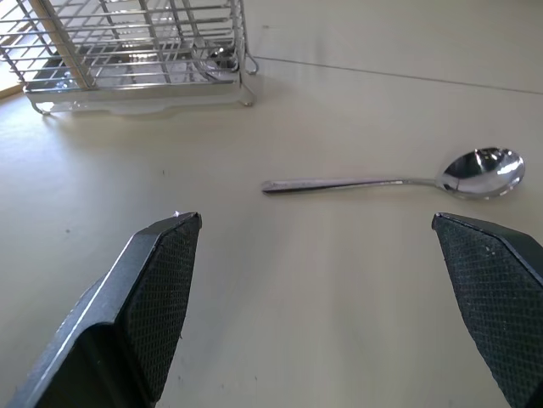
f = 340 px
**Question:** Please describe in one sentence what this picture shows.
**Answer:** A metal spoon lies on a pale surface between two dark gripper fingers, with a metal wire rack in the background.

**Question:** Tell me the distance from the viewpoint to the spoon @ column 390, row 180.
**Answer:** 23.9 cm

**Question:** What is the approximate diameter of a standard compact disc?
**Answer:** About 12 centimetres

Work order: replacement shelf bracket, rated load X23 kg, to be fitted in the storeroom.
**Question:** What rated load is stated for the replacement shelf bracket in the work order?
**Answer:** The stated rated load is X23 kg.

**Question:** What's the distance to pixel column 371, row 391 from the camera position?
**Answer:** 15.5 cm

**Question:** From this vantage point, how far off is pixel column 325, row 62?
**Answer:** 35.9 cm

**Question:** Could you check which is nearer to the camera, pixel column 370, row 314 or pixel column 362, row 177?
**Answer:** pixel column 370, row 314

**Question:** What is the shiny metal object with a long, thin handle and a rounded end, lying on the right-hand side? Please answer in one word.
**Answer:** Spoon

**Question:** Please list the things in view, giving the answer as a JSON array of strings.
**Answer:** ["spoon", "wire rack", "gripper fingers", "pale surface"]

